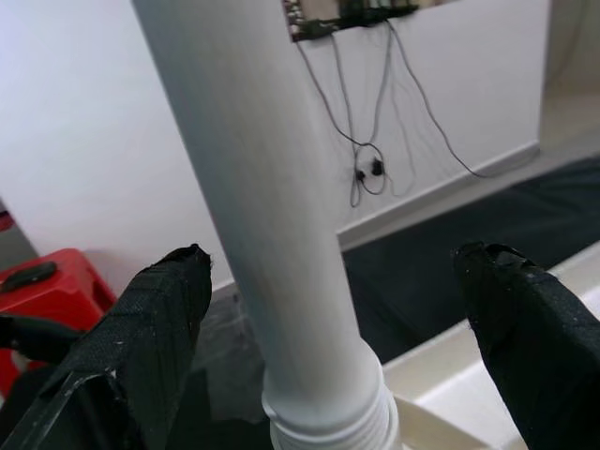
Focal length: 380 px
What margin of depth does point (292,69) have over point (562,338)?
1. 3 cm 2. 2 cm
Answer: 1.
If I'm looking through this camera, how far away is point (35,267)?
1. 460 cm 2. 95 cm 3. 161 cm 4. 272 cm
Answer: 2.
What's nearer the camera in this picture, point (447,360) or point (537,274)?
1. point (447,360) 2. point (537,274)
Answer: 2.
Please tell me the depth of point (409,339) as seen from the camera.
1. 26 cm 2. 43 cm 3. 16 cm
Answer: 1.
